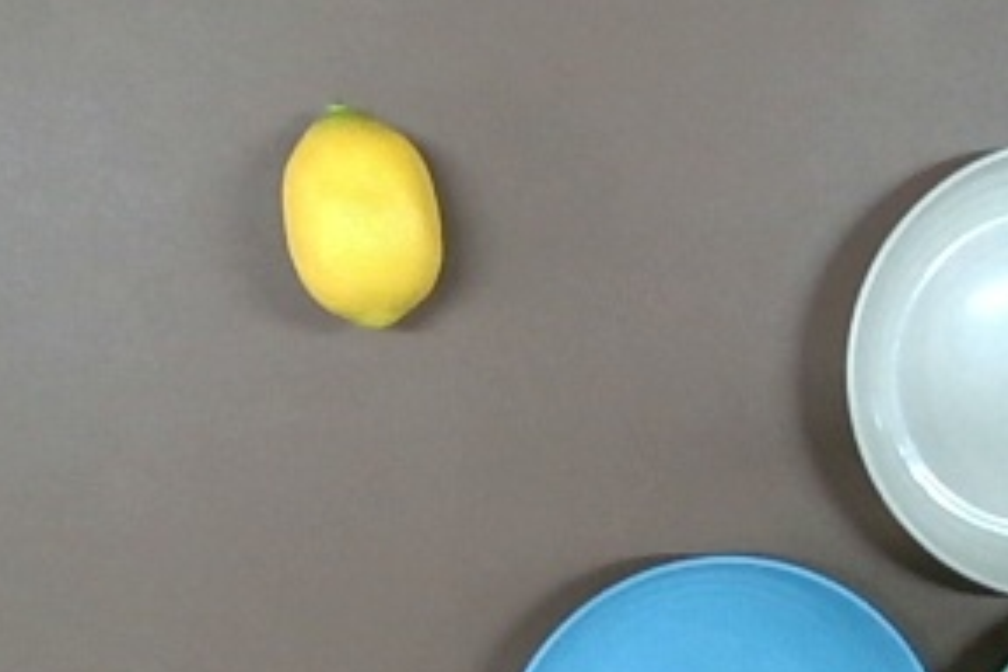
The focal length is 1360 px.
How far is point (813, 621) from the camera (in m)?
0.584
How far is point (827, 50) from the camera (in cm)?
59.2
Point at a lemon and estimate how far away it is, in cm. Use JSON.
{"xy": [358, 187], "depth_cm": 52.5}
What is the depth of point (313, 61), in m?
0.585
